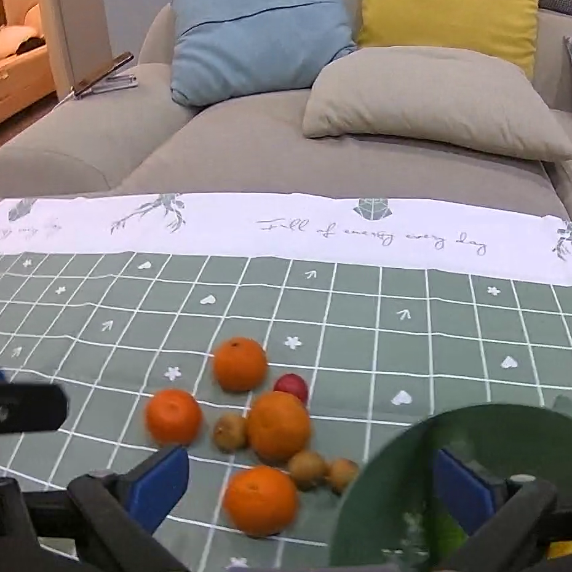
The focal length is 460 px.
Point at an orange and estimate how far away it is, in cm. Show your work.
Position in the image: (259, 499)
Opposite edges: (224, 514), (298, 489)
Apparent span = √((298 − 224)² + (514 − 489)²) = 78 px
True span ≈ 4.9 cm
Distance from the camera = focal length × true span ÷ apparent span = 460 × 4.9 ÷ 78 = 28.9 cm
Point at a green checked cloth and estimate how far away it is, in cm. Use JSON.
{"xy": [505, 321], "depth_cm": 41.6}
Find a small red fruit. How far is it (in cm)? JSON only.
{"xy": [289, 387], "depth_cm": 34.0}
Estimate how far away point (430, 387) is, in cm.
36.3
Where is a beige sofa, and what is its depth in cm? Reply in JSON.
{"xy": [382, 161], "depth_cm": 65.0}
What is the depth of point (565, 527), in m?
0.077
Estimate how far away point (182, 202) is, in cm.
60.2
